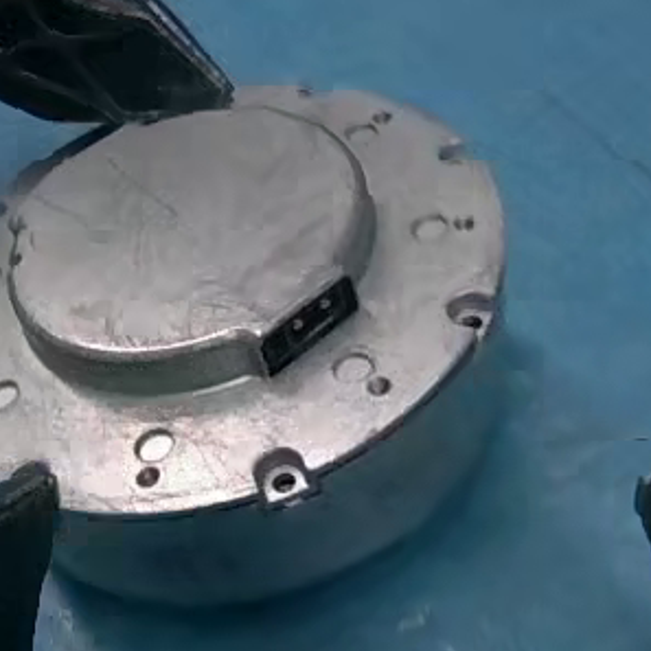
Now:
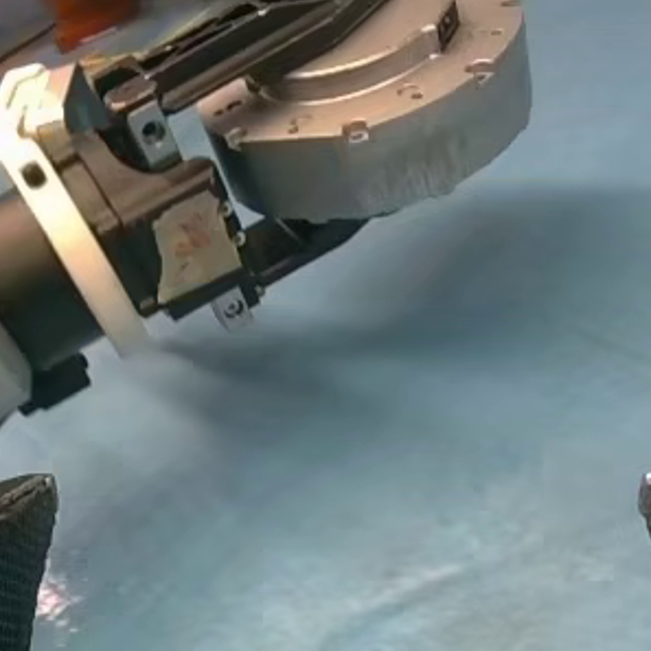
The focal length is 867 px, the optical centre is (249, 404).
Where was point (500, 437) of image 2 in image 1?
hidden
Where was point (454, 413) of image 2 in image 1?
hidden
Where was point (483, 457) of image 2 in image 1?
hidden
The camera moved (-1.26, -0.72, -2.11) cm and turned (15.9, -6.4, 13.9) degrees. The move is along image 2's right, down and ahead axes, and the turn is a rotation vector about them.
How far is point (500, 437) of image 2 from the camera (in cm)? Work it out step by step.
Match in image 1: hidden, so can't triangulate
Estimated depth ≈ 22.5 cm
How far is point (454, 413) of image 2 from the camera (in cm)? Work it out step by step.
Match in image 1: hidden, so can't triangulate
Estimated depth ≈ 23.9 cm
